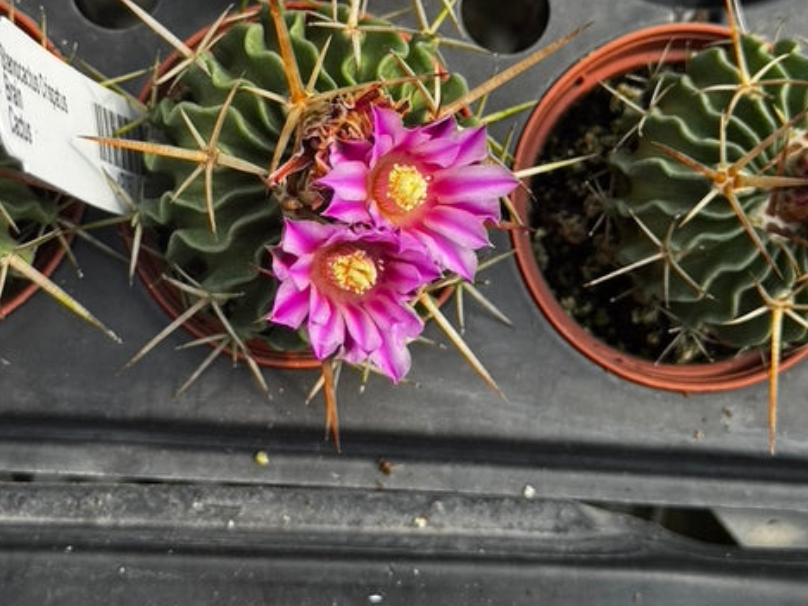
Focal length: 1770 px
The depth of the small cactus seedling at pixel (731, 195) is two hundred sixty-three millimetres.
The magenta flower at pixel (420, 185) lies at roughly two hundred thirty-one millimetres from the camera.
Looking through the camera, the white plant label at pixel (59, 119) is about two hundred forty-nine millimetres away.
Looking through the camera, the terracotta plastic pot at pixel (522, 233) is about three hundred eight millimetres away.
